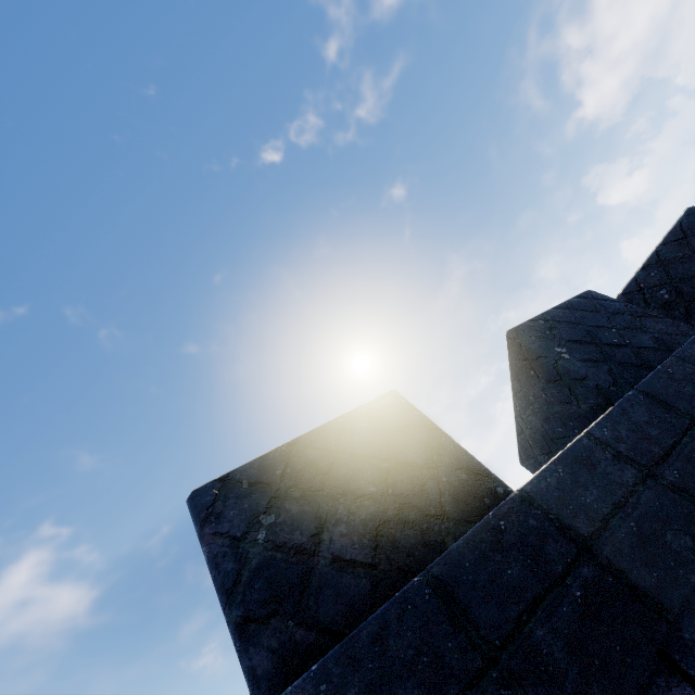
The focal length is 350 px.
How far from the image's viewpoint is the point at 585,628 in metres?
1.04

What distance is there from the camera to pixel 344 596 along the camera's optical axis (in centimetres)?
134

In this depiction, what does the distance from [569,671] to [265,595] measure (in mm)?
1010

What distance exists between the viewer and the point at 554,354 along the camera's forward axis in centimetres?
262

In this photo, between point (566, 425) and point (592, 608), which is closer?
point (592, 608)

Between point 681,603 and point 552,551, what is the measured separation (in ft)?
1.20

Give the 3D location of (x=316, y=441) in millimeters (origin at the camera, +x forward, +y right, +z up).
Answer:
(1944, -173, -526)

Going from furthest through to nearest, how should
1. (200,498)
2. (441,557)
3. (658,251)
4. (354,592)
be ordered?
(658,251)
(200,498)
(354,592)
(441,557)

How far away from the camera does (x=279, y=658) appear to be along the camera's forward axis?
3.92ft

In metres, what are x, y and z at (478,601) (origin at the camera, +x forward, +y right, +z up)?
(1.09, 0.41, -0.80)

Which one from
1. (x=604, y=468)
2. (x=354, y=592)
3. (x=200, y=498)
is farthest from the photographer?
(x=200, y=498)

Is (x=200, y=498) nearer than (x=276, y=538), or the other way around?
(x=276, y=538)

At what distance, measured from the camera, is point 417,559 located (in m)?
1.45

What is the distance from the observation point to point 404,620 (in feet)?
3.46

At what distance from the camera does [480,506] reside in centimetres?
164

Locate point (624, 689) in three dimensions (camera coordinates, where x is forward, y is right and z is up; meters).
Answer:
(0.93, 0.74, -0.92)

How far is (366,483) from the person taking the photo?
68.2 inches

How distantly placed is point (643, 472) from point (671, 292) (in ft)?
11.7

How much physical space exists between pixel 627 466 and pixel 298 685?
1.50 metres

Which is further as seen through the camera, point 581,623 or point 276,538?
point 276,538

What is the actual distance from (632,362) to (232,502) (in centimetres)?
283

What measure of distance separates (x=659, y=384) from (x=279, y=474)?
2.11 metres

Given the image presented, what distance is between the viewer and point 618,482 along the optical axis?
1428mm
